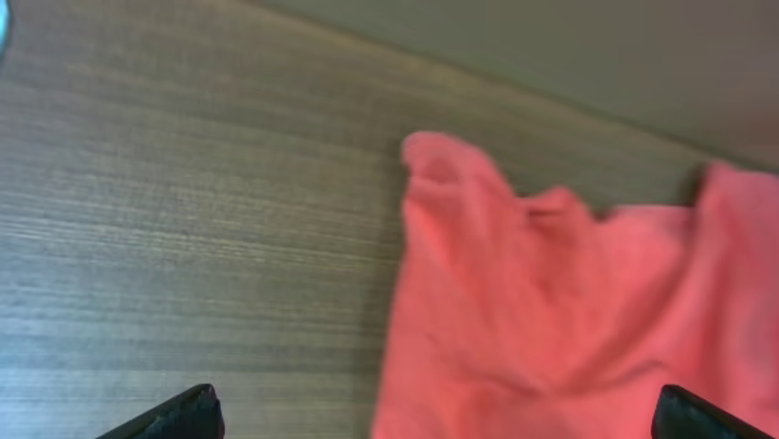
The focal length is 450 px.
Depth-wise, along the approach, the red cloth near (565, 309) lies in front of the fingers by 171 mm.
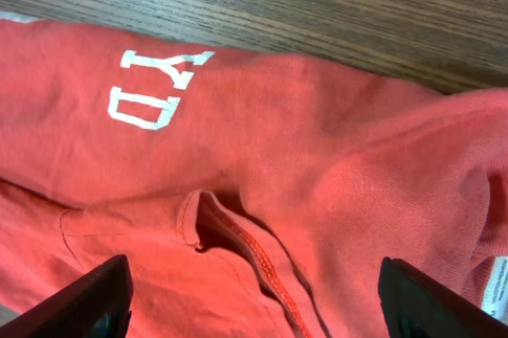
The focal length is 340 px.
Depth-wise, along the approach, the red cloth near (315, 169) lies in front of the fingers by 51 mm.
